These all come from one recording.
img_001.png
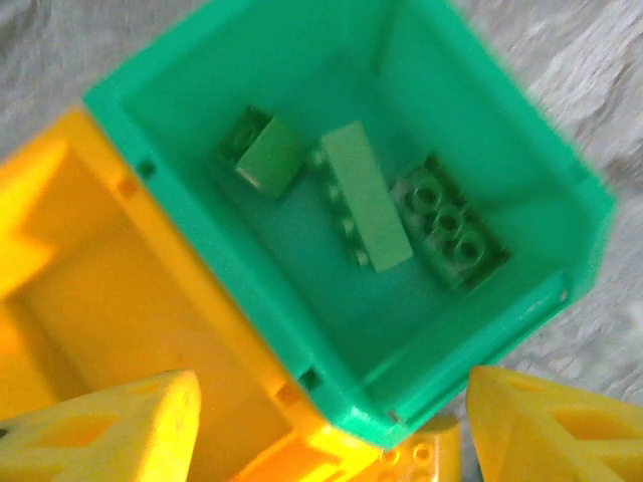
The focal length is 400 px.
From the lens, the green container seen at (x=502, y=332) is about 163mm away.
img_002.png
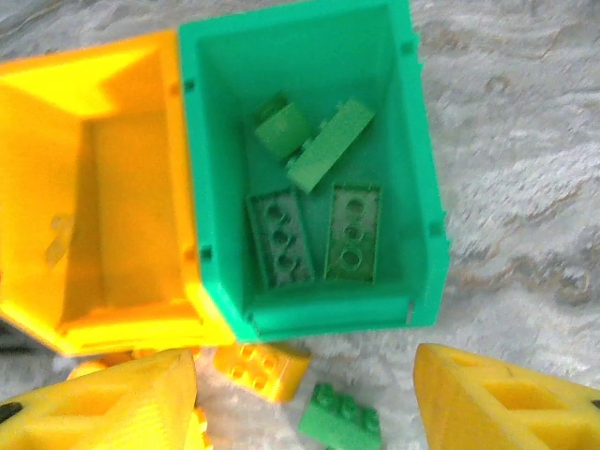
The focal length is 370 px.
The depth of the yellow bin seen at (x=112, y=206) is 277mm.
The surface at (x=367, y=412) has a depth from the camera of 236mm.
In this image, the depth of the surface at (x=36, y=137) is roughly 231mm.
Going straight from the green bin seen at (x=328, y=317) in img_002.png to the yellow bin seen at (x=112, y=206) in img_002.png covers 184mm.
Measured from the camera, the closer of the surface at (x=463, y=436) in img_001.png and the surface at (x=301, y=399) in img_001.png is the surface at (x=301, y=399) in img_001.png.
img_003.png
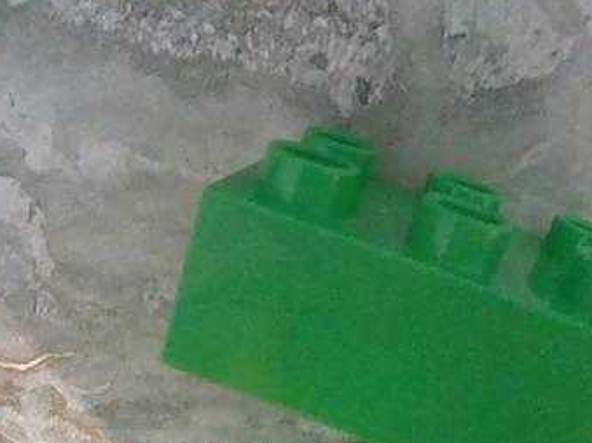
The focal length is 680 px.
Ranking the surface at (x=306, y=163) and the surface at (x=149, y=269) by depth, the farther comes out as the surface at (x=149, y=269).
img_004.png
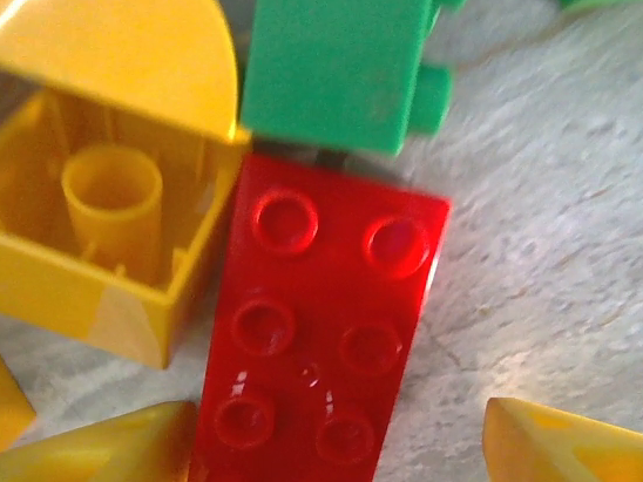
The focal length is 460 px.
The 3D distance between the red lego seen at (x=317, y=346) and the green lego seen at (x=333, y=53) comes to 42mm.
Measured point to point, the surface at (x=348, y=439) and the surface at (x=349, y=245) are 32mm apart.
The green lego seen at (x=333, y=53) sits 52mm from the camera.
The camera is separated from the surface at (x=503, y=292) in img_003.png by 60mm.
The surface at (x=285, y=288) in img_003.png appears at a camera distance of 65mm.
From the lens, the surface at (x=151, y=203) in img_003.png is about 100mm away.
